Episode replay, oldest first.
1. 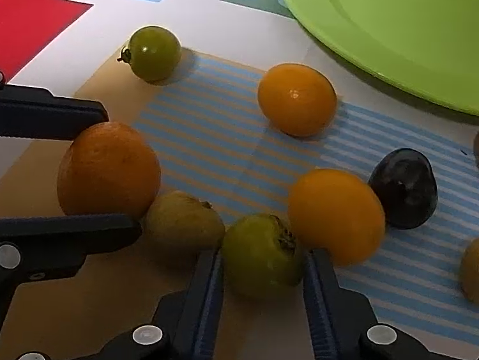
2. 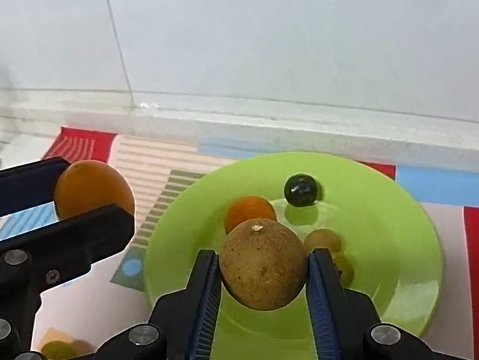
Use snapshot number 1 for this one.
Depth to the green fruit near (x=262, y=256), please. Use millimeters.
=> Approx. 118 mm.
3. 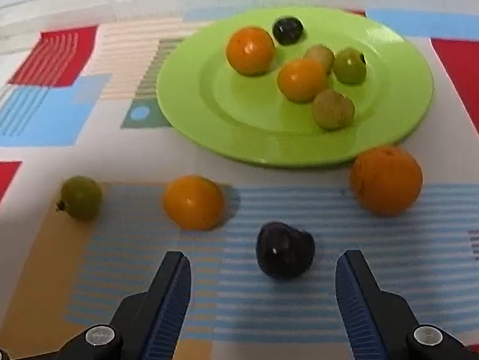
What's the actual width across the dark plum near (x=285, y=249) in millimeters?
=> Approx. 30 mm.
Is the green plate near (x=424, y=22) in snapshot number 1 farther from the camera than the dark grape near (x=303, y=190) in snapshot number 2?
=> No.
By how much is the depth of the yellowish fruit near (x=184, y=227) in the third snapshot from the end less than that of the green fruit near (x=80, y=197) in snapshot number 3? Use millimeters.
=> 97 mm.
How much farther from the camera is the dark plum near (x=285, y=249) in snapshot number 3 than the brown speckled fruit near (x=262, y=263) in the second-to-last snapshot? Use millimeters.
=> 78 mm.
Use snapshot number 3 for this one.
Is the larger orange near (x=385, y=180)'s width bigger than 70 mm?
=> No.
